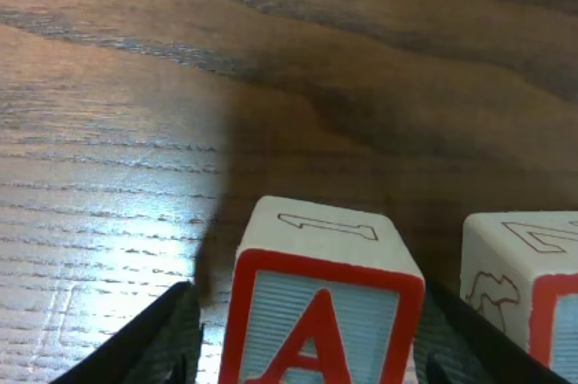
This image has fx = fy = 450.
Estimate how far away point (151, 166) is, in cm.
9.8
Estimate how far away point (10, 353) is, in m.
0.105
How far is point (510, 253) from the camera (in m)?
0.076
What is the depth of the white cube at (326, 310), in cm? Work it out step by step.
Physical span ~ 3.0 cm
Opposite edges: (230, 296), (416, 323)
Span in pixels = sqrt((416 - 230)**2 + (323 - 296)**2) = 188 px
Depth = focal length * physical span / span in pixels = 450 * 3.0 / 188 = 7.2 cm
